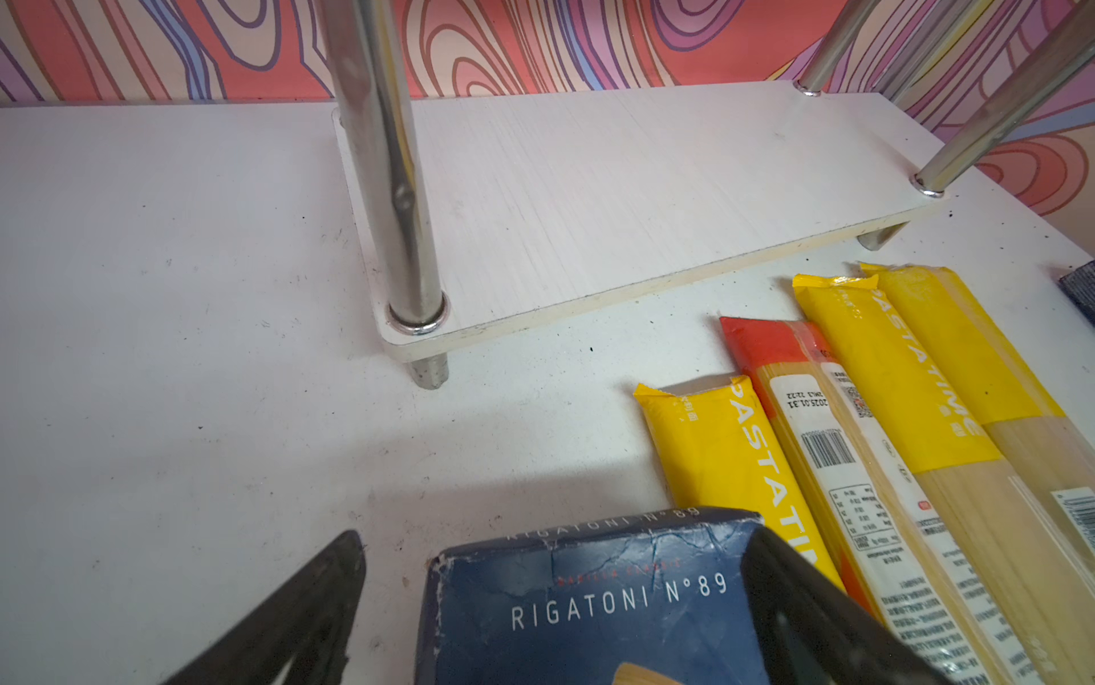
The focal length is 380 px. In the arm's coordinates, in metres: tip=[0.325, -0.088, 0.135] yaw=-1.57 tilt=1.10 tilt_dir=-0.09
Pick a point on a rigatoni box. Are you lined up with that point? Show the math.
Rigatoni box: at (592, 605)
Going straight down, the gripper lands at: (523, 580)
Error right in the picture ~ 0.026 m
Error up in the picture ~ -0.007 m
Picture right, in the arm's axes = (cos(yaw), sin(yaw)) = (cos(-1.57), sin(-1.57)) = (0.001, -1.000)
Picture up, in the arm's axes = (-sin(yaw), cos(yaw)) = (1.000, 0.001)
Move = error right * picture right + error up * picture up = 0.026 * (0.001, -1.000) + (-0.007) * (1.000, 0.001) = (-0.007, -0.026) m
Goal = tip + move = (0.325, -0.088) + (-0.007, -0.026) = (0.318, -0.114) m
Distance to move = sqrt((-0.007)**2 + (-0.026)**2) = 0.027 m
Lined up (within 0.02 m)? 0.027 >= 0.02, so no
